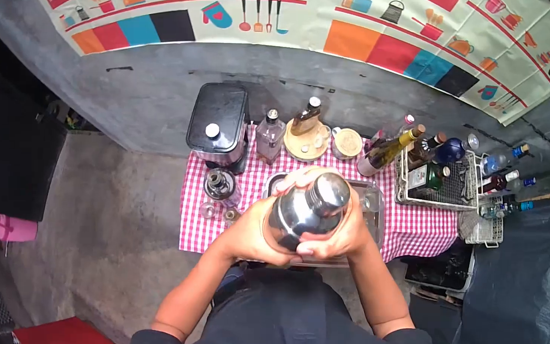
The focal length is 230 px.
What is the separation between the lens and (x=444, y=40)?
0.342 metres

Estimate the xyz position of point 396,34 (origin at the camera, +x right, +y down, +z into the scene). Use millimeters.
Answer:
(254, -298, 380)

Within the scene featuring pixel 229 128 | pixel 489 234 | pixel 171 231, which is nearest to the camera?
pixel 229 128

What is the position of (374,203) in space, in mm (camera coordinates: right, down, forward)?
(357, 113, 770)

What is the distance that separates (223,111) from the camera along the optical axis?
57.1 cm

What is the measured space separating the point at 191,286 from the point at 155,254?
1265 millimetres

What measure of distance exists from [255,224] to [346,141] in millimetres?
554

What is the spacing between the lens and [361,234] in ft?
0.871

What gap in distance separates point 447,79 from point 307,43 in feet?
1.274

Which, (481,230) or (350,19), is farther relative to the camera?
(481,230)

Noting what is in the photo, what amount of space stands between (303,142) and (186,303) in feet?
1.998

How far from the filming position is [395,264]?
4.601ft

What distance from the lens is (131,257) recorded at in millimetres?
1310

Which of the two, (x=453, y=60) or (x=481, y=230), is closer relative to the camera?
(x=453, y=60)

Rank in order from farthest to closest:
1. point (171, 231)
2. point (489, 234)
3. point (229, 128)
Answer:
point (171, 231) > point (489, 234) > point (229, 128)

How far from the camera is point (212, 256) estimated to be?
1.043ft

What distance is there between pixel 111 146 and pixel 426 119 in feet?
6.559

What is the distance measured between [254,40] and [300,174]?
39.7 centimetres

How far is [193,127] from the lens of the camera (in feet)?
1.795

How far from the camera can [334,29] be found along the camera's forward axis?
16.59 inches

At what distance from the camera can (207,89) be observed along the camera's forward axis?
1.945 ft

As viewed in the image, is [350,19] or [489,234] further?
[489,234]

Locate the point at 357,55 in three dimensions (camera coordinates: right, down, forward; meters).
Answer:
(0.196, -0.283, 0.481)
